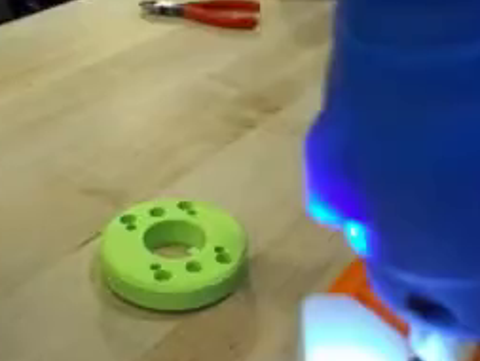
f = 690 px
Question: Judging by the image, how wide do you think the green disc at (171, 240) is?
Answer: 0.084 m.

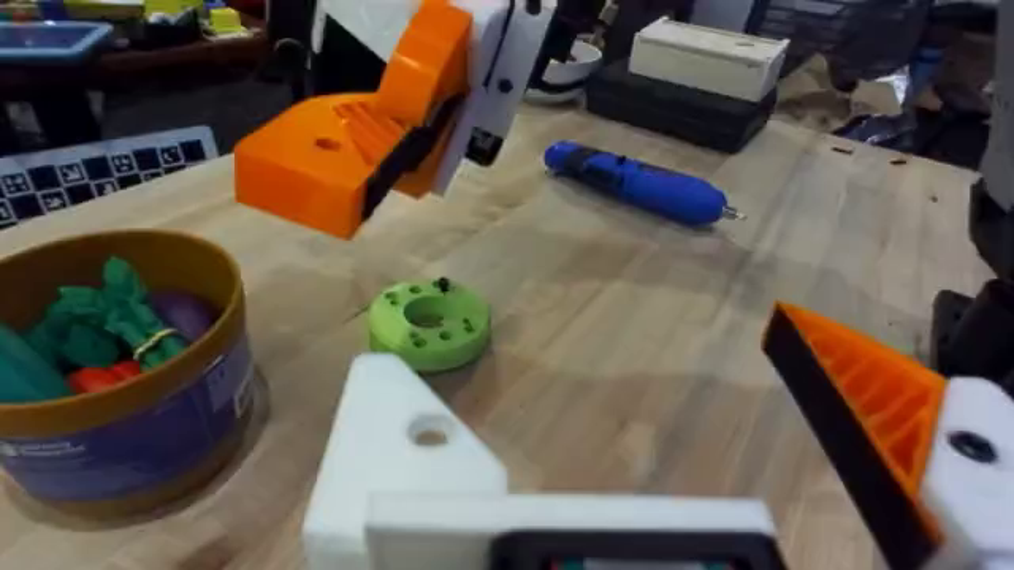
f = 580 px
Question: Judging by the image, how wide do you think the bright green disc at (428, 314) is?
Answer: 0.084 m.

